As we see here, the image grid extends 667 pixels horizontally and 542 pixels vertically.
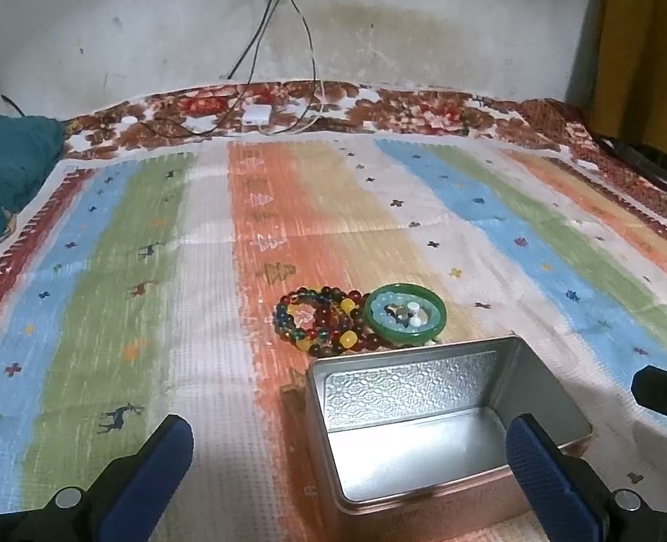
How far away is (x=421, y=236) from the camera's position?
47.0 centimetres

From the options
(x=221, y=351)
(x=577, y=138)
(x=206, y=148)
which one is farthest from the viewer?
(x=577, y=138)

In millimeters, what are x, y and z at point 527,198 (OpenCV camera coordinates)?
(350, -141, 632)

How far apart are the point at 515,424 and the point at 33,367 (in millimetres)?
360

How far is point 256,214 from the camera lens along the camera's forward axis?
499mm

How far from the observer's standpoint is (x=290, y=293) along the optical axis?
35.1cm

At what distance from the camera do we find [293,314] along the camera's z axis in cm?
33.9

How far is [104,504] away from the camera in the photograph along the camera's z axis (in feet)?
0.19

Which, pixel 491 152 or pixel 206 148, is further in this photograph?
pixel 491 152

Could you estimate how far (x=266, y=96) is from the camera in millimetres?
1002

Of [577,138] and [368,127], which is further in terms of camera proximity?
[577,138]

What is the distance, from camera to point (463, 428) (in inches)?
9.37

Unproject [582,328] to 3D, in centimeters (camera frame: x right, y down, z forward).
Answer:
(25.7, 5.3, 33.4)

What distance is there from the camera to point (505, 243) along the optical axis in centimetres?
47.4

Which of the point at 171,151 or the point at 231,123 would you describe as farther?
the point at 231,123

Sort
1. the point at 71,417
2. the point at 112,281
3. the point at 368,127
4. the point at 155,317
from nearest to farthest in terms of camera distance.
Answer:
1. the point at 71,417
2. the point at 155,317
3. the point at 112,281
4. the point at 368,127

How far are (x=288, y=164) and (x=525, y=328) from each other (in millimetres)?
485

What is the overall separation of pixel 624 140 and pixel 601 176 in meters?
0.34

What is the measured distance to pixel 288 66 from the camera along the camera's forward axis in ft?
3.35

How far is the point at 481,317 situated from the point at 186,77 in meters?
1.04

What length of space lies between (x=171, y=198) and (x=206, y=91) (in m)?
0.61

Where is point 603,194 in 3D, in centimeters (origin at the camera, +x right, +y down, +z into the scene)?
(65.2, -20.5, 76.1)

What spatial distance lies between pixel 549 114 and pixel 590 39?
0.50 meters
